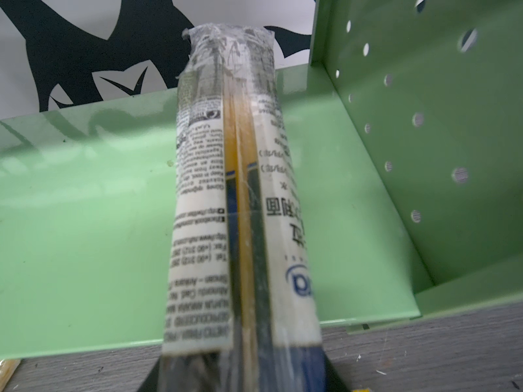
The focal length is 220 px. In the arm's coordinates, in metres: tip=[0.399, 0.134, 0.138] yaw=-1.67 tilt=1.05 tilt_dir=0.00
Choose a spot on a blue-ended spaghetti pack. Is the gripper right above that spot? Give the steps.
Blue-ended spaghetti pack: at (234, 190)
Spot straight below the gripper: (240, 323)
Gap right in the image: about 0.004 m
Gap up in the image: about 0.040 m
Image right, in the arm's axes = (cos(yaw), sin(yaw)) = (cos(-1.67), sin(-1.67)) = (-0.099, -0.995)
Image up, in the arm's axes = (-sin(yaw), cos(yaw)) = (0.995, -0.099)
Move = gap right * image right + gap up * image up = 0.004 * (-0.099, -0.995) + 0.040 * (0.995, -0.099) = (0.039, -0.008) m
New position = tip + move = (0.399, 0.134) + (0.039, -0.008) = (0.438, 0.126) m
Distance to move = sqrt(0.039^2 + (-0.008)^2) = 0.040 m
Lined up (within 0.02 m)? 0.040 >= 0.02, so no
